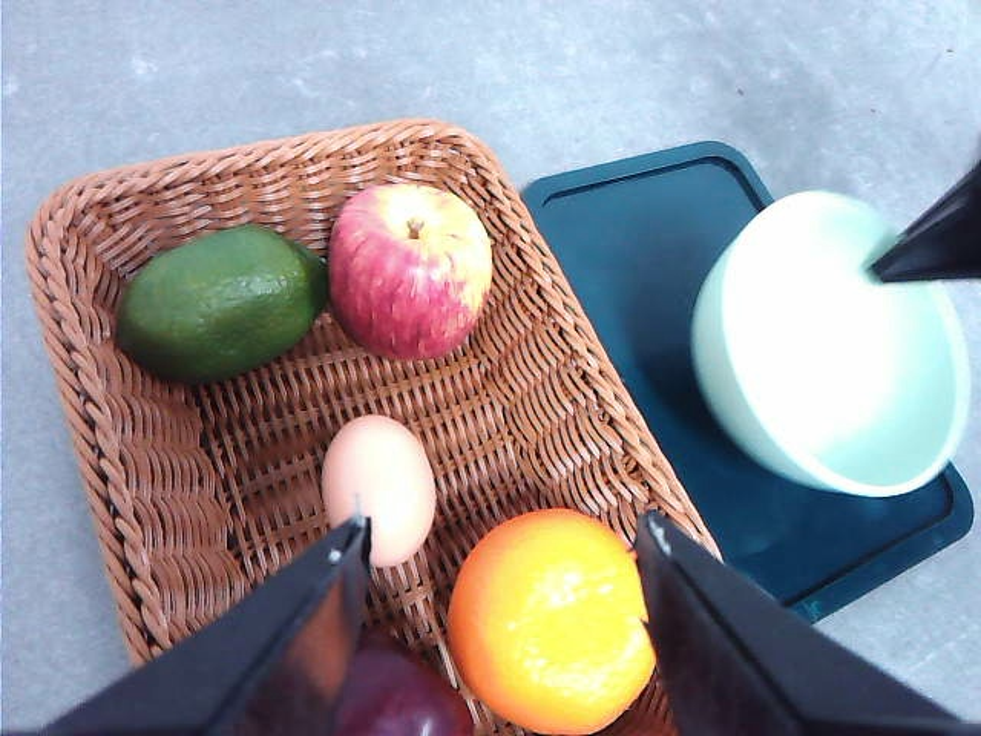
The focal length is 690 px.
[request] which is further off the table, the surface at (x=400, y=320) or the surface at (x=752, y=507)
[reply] the surface at (x=400, y=320)
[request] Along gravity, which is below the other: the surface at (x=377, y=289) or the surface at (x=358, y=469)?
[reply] the surface at (x=358, y=469)
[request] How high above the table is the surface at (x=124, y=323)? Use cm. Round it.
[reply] 5 centimetres
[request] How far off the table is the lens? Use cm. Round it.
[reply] 31 centimetres
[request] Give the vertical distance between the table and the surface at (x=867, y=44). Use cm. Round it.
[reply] 0 centimetres
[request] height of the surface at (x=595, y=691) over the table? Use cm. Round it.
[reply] 7 centimetres
